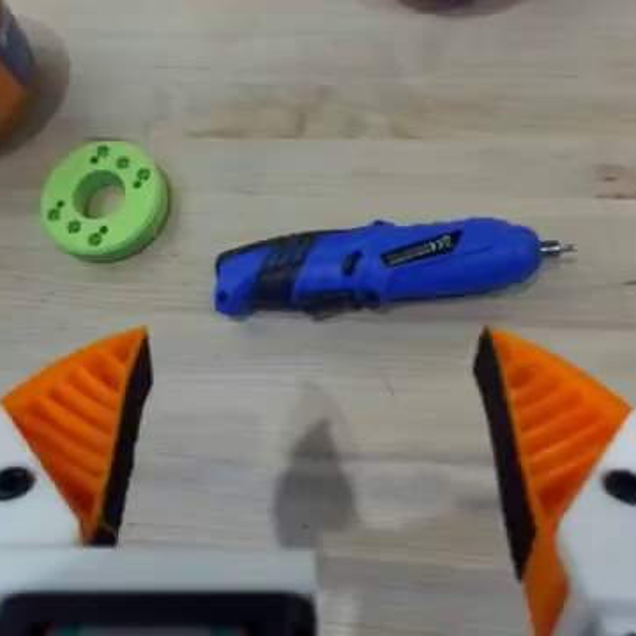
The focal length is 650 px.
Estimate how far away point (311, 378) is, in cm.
41.8
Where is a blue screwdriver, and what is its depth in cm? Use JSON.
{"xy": [333, 271], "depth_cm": 39.6}
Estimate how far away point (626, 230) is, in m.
0.425
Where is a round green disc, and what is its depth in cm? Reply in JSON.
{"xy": [108, 165], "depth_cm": 46.1}
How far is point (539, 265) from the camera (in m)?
0.424
